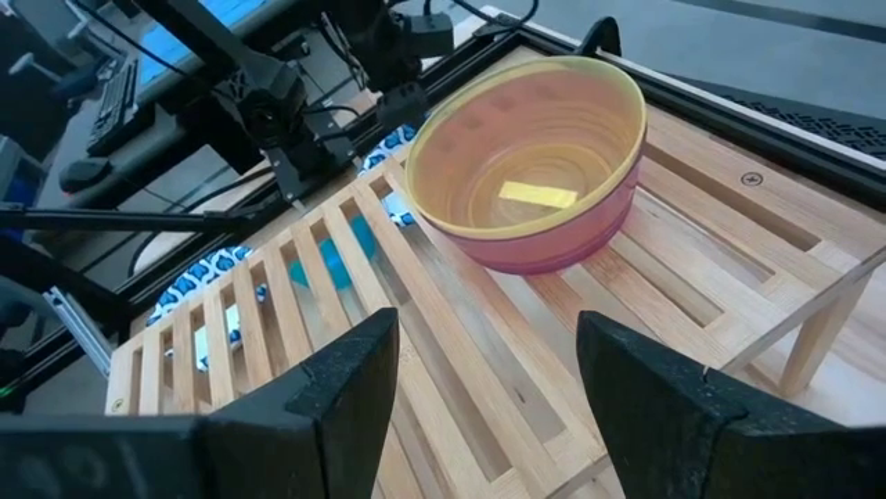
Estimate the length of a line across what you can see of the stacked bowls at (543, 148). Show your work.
Real size ~ 11.6 cm
Endpoints: (462, 249), (612, 65)
Size in pixels = sqrt((612 - 462)**2 + (249 - 65)**2) = 237 px
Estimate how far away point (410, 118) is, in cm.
48.9
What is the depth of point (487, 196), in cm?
26.0
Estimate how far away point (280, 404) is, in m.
0.063
